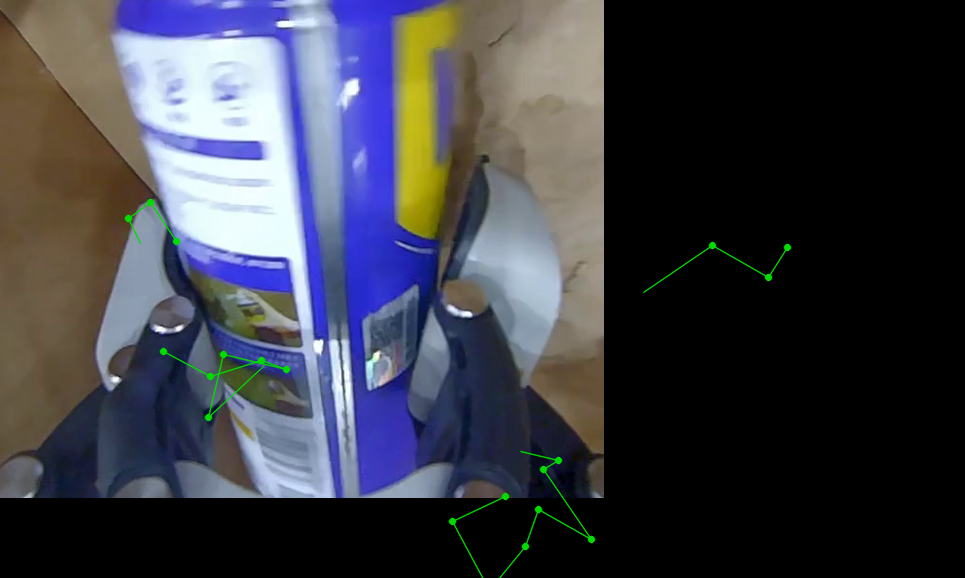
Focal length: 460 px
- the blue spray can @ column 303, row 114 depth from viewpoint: 65mm
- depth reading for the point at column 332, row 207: 74mm
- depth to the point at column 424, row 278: 93mm
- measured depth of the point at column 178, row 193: 84mm
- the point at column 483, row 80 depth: 109mm
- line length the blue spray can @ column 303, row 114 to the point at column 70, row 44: 120mm
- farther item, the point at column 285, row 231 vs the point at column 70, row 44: The point at column 70, row 44
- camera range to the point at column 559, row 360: 160mm
